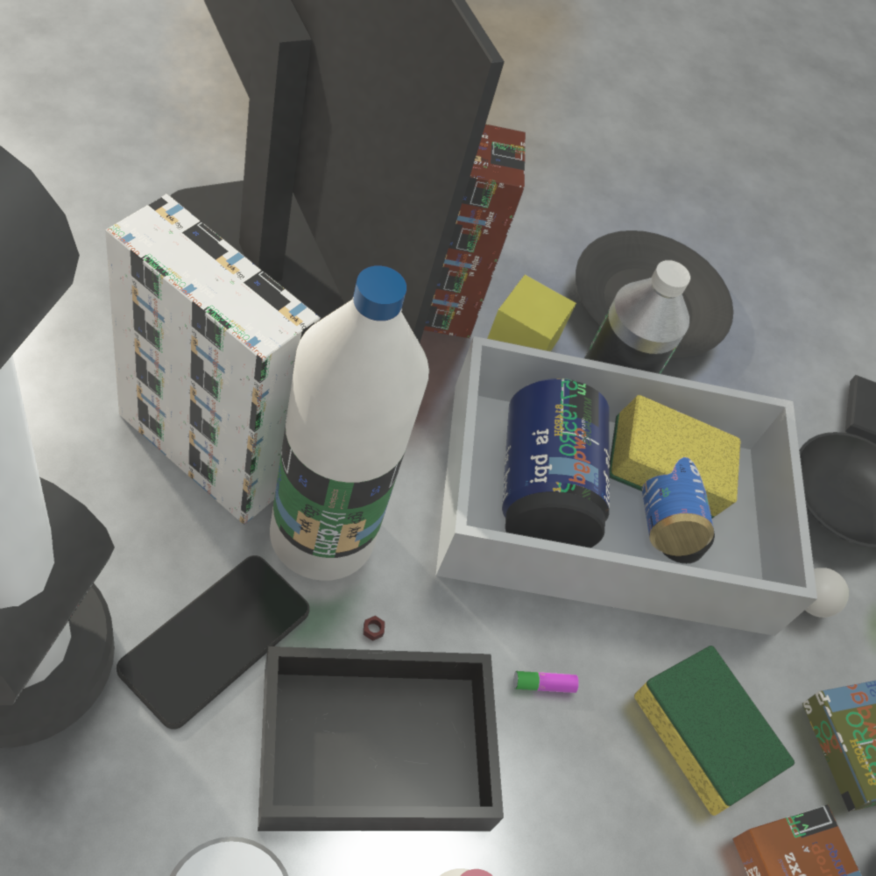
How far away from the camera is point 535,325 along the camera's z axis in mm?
990

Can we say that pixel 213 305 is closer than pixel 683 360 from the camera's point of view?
Yes

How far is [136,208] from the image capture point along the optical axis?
1046 mm

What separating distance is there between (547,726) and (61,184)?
686 mm

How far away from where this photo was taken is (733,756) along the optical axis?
81.8 centimetres

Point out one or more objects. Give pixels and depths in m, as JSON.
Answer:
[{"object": "bottle", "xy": [347, 429], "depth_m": 0.688}, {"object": "ball", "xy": [829, 593], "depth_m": 0.912}]

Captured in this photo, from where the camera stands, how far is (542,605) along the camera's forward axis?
0.895m

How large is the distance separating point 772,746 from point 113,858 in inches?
19.34

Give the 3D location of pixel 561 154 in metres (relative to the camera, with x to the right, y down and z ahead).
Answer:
(0.141, -0.323, 1.219)

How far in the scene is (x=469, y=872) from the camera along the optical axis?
63.2 centimetres

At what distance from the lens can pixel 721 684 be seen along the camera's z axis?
0.850 metres

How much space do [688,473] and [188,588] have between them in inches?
16.67

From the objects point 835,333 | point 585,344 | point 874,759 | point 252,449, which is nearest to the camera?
point 252,449

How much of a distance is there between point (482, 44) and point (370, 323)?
0.172m

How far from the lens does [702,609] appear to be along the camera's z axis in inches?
35.28

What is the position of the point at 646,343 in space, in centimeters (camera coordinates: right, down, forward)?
(18.1, -8.2, 93.4)

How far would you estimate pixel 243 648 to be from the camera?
2.670 ft

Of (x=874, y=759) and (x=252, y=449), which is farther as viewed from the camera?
(x=874, y=759)
